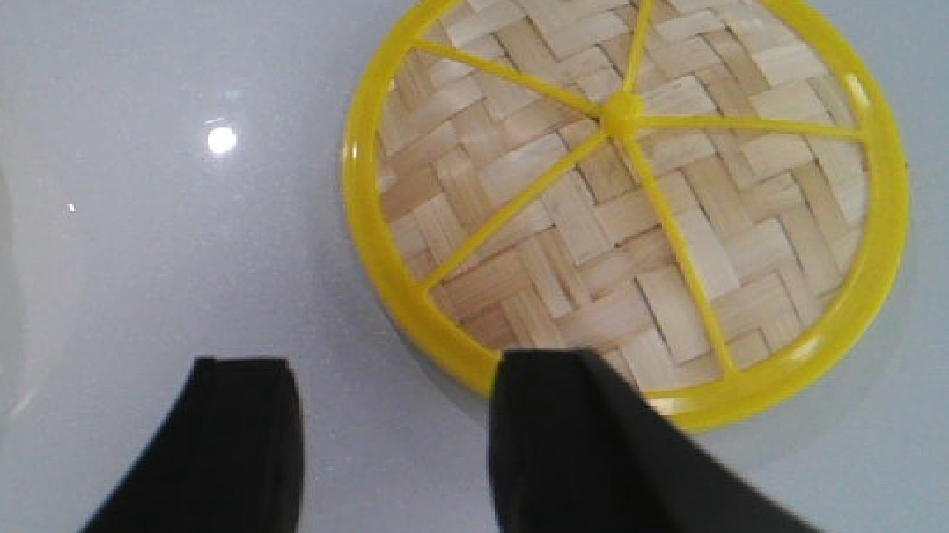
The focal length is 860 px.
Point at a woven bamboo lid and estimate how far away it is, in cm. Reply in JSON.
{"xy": [624, 175], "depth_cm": 32.7}
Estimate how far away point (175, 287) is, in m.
0.365
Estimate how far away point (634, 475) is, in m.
0.085
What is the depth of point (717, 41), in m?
0.358
